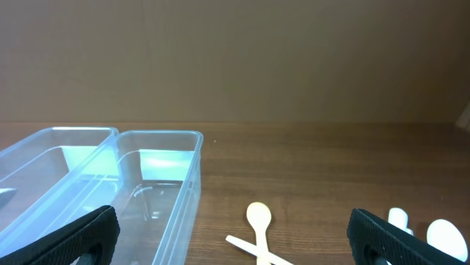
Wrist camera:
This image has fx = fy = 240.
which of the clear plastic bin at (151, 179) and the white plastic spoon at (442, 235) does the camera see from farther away The clear plastic bin
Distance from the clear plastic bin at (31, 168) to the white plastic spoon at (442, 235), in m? ~0.564 meters
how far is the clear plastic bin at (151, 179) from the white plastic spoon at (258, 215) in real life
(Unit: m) ~0.189 meters
